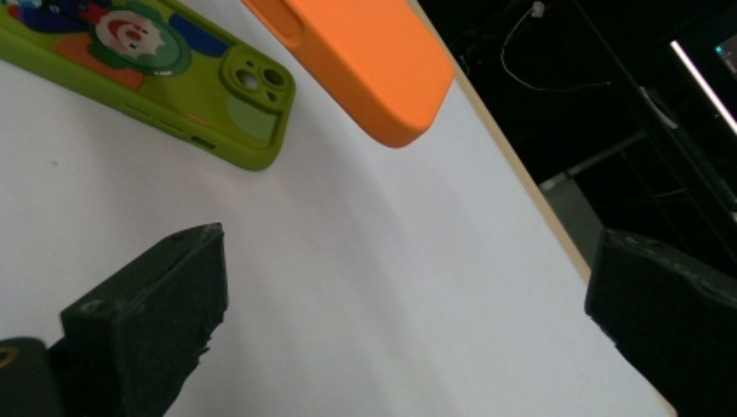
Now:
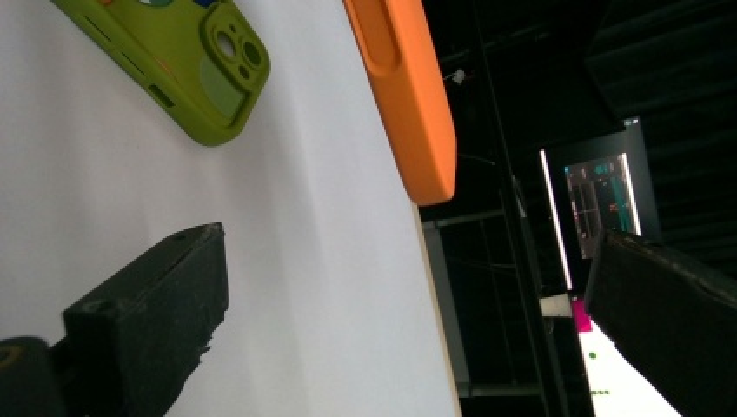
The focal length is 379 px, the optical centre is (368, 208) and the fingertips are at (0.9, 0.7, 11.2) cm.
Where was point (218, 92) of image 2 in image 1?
[250, 122]
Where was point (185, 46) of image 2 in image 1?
[210, 95]
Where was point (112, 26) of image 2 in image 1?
[146, 104]
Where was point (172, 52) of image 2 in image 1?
[201, 105]
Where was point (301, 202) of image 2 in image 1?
[370, 191]
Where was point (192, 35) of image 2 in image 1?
[214, 84]
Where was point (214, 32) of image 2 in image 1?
[232, 73]
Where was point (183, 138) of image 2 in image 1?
[235, 171]
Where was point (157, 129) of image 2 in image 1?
[211, 171]
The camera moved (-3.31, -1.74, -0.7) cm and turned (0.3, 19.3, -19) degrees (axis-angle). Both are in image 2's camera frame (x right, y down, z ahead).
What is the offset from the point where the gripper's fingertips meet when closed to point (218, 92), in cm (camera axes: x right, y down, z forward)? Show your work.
Match in image 1: (250, 122)
Lens distortion: small
Corrected for the turn = (250, 122) rotated by (-0.3, -19.3, 19) degrees = (134, 47)
Parallax in x = 134 - 218 = -84 px
Pixels from centre = 134 - 368 = -234 px
Depth = (focal length * move right - pixels from centre * move ahead) / parallax = (379 * (-3.31) - (-234) * (-0.7)) / (-84) = (-1254.49 - 163.8) / (-84) = -1418.29 / (-84) = 16.9 cm
Right of the camera = (x - centre x) * depth / focal length = (218 - 368) * 16.9 / 379 = -6.7 cm
Down from the camera = (y - centre y) * depth / focal length = (92 - 208) * 16.9 / 379 = -5.2 cm
Offset = (right, down, depth) - fingertips = (-6.7, -5.2, 16.9) - (0.9, 0.7, 11.2) = (-7.6, -5.9, 5.7) cm
Would closing now pinch that exact spot? no
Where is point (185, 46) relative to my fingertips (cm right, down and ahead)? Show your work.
Match in image 1: (210, 95)
Lens distortion: small
Corrected for the turn = (210, 95) rotated by (-0.3, -19.3, 19) degrees = (92, -5)
Parallax in x = 92 - 185 = -93 px
Pixels from centre = 92 - 368 = -276 px
Depth = (focal length * move right - pixels from centre * move ahead) / parallax = (379 * (-3.31) - (-276) * (-0.7)) / (-93) = (-1254.49 - 193.2) / (-93) = -1447.69 / (-93) = 15.6 cm
Right of the camera = (x - centre x) * depth / focal length = (185 - 368) * 15.6 / 379 = -7.5 cm
Down from the camera = (y - centre y) * depth / focal length = (46 - 208) * 15.6 / 379 = -6.7 cm
Offset = (right, down, depth) - fingertips = (-7.5, -6.7, 15.6) - (0.9, 0.7, 11.2) = (-8.4, -7.4, 4.4) cm
Would closing now pinch that exact spot? no
